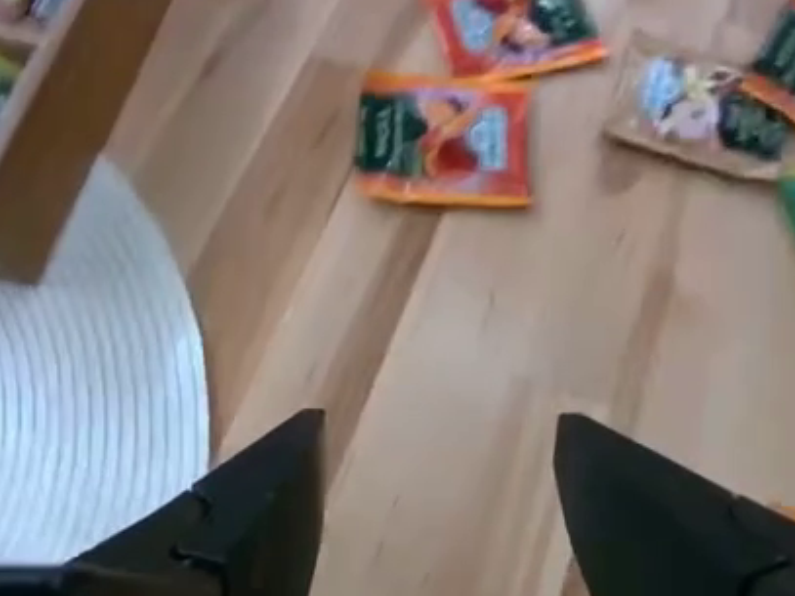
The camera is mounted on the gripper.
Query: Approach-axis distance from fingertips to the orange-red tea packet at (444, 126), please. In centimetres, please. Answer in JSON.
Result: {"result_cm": 20}
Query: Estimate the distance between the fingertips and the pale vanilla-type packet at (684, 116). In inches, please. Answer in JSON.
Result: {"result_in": 9}
